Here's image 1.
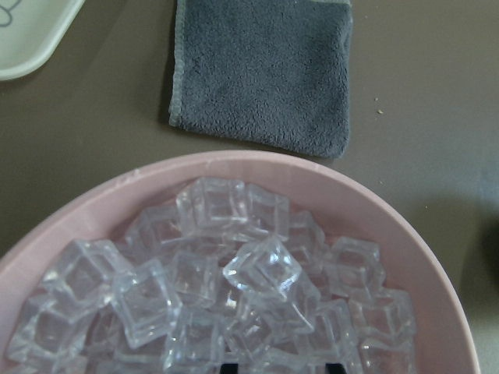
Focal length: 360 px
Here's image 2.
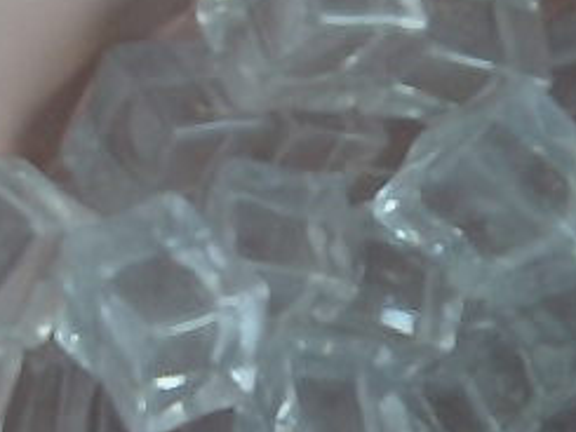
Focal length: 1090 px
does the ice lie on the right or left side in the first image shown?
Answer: left
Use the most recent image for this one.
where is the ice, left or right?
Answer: left
